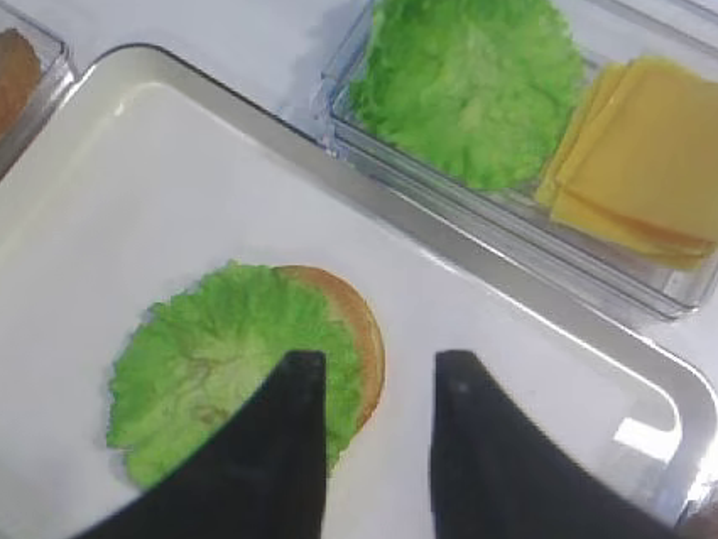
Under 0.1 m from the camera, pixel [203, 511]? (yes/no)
Yes.
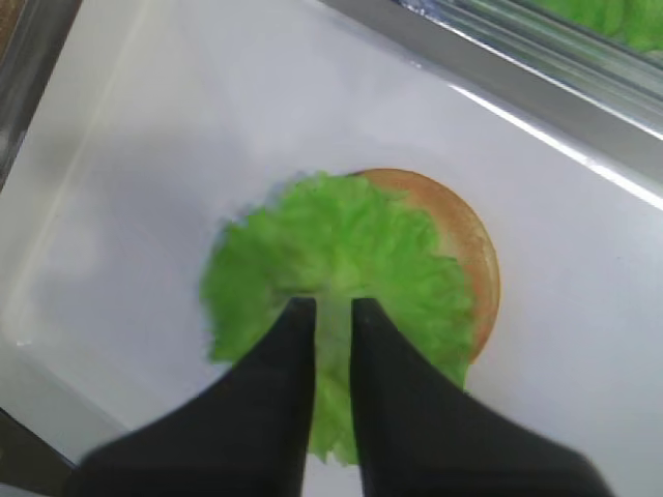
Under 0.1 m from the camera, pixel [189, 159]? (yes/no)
No.
